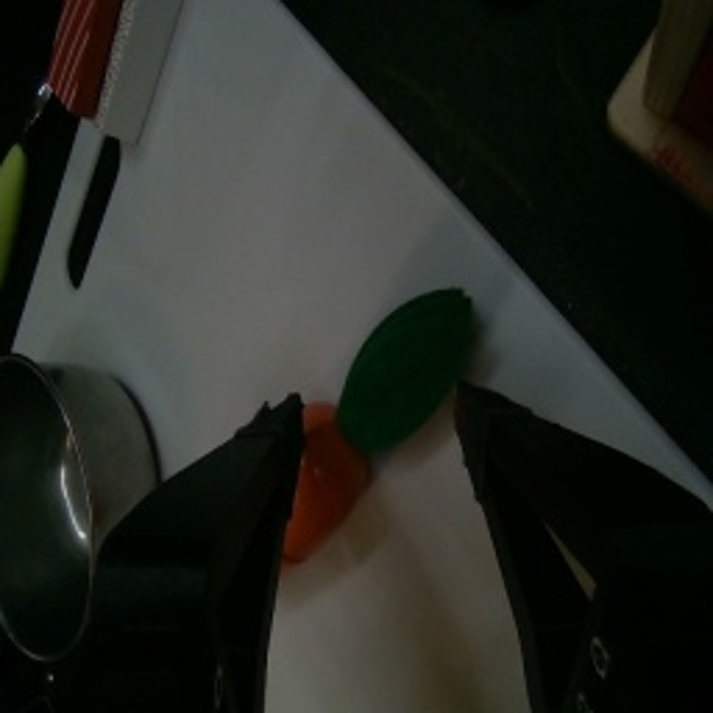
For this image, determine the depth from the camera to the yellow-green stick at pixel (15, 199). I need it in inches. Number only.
11.2
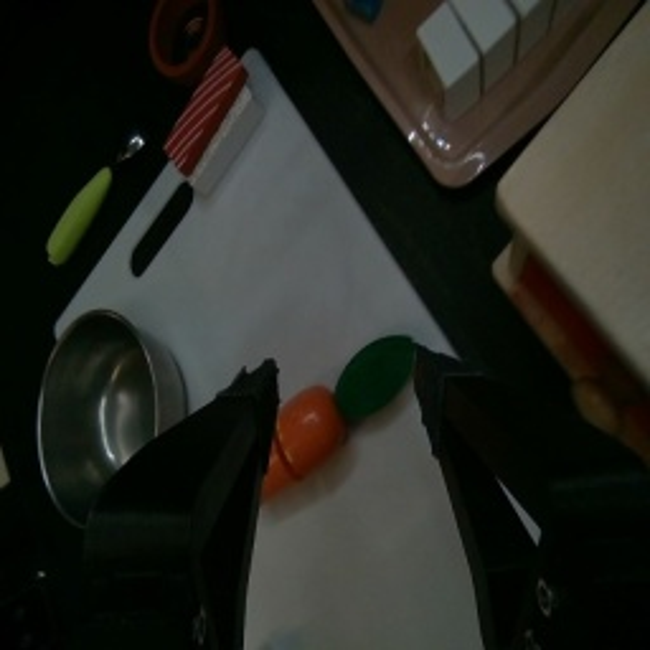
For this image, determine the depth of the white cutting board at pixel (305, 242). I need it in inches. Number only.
11.4
